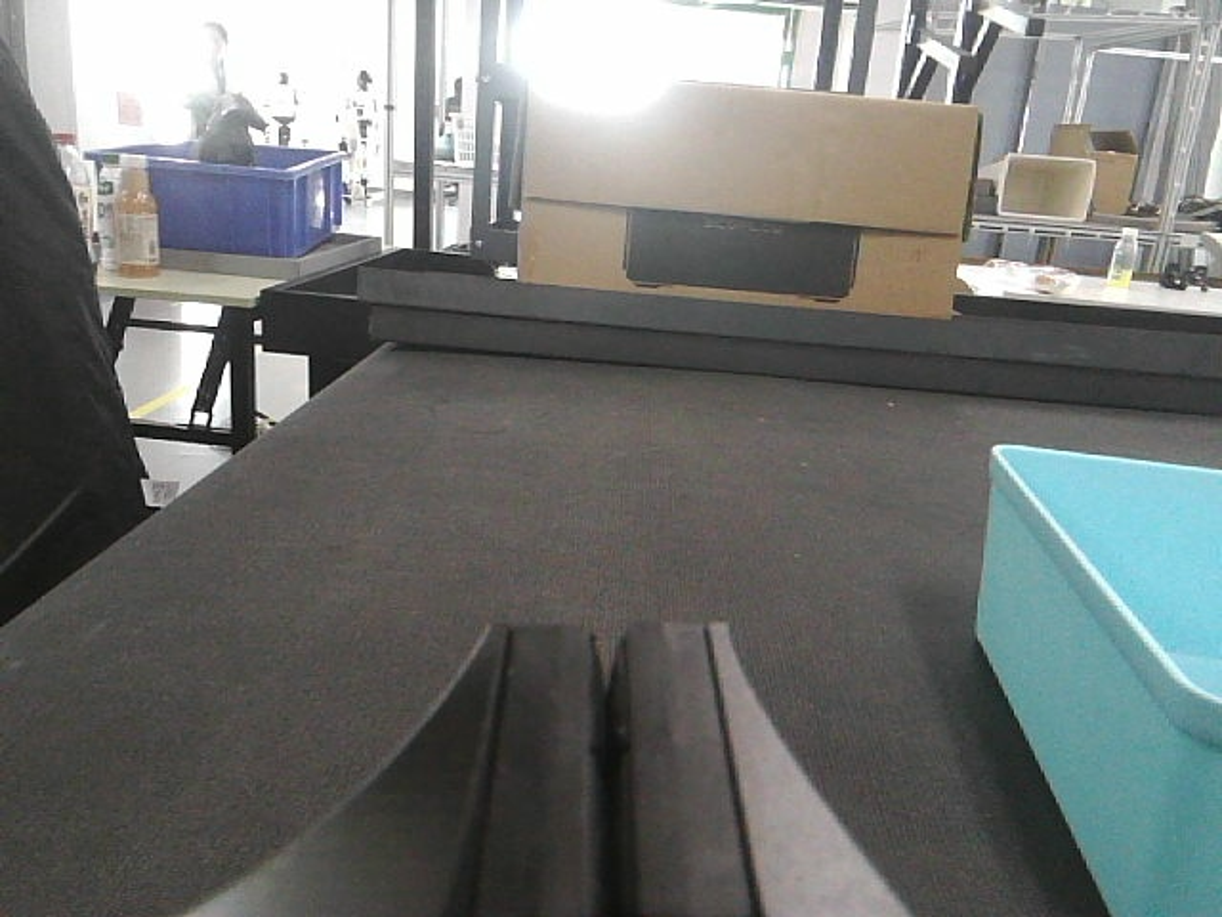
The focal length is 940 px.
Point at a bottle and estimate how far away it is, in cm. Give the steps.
Position in the image: (134, 205)
Edges: (133, 155), (139, 275)
Span in pixels = √((139 − 133)² + (275 − 155)²) = 120 px
Actual span ≈ 20.6 cm
Distance from the camera = focal length × actual span ÷ span in pixels = 940 × 20.6 ÷ 120 = 161.4 cm
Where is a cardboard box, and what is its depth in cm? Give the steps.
Position in the image: (732, 170)
Edges: (523, 174), (968, 212)
Span in pixels = √((968 − 523)² + (212 − 174)²) = 447 px
Actual span ≈ 48.0 cm
Distance from the camera = focal length × actual span ÷ span in pixels = 940 × 48.0 ÷ 447 = 100.9 cm
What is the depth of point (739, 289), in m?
1.05
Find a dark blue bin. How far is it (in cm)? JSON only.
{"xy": [273, 209], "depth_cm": 179.5}
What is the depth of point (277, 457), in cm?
70.5
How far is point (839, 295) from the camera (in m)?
1.05
